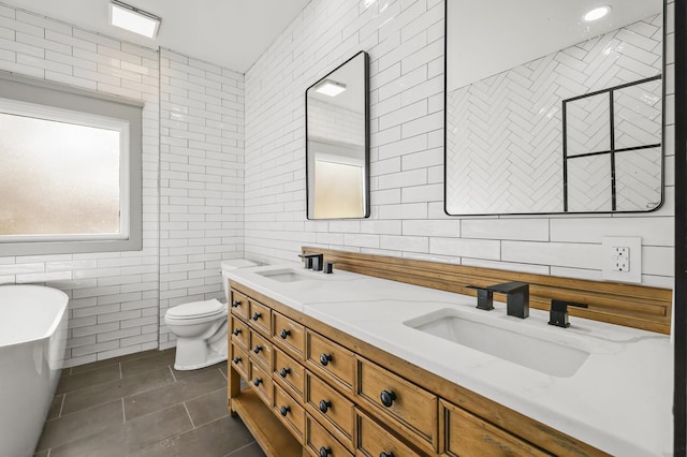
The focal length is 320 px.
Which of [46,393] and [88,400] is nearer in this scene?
[46,393]

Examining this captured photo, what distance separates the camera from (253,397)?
6.74ft

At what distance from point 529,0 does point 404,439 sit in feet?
5.23

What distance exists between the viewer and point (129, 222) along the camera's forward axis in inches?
120

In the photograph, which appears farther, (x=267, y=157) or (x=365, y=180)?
(x=267, y=157)

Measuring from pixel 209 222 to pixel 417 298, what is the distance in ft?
9.10

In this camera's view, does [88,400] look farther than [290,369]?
Yes

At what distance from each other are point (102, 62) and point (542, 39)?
3543mm

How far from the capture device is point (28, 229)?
8.77ft

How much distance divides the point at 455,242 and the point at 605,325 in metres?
0.61

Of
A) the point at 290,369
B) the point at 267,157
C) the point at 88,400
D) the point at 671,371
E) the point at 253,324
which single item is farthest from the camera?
the point at 267,157

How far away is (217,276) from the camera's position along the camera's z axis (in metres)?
3.47

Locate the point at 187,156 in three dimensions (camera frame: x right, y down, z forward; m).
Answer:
(-1.63, -0.75, 3.28)

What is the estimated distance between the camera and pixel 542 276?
1.16 m

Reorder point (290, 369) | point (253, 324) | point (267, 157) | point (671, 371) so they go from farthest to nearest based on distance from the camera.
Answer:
point (267, 157) > point (253, 324) > point (290, 369) > point (671, 371)

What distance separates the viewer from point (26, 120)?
2664 millimetres

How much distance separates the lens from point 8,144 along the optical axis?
2598mm

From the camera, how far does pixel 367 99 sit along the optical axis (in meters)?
1.90

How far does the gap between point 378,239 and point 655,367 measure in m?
1.28

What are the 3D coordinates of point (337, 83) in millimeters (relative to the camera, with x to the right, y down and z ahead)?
(-40, -986, 2137)

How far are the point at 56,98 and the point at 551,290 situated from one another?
3.83 meters

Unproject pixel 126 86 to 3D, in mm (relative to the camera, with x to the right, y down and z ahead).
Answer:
(-2082, -1362, 3018)

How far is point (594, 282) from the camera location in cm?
104
